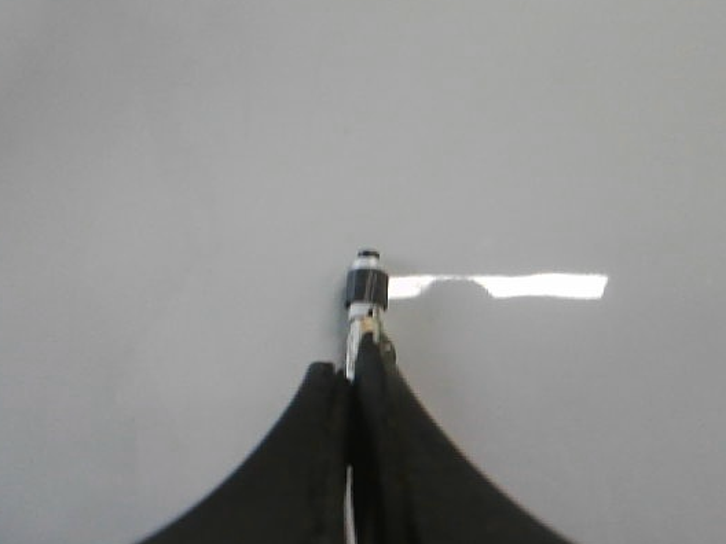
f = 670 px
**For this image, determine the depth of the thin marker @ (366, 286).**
Approximately 37.1 centimetres

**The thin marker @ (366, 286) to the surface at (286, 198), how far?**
Approximately 7.6 centimetres

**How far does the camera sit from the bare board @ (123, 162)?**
Approximately 40.2 centimetres

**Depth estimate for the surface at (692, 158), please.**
Approximately 40.4 centimetres

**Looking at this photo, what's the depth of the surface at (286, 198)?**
Approximately 40.0 centimetres

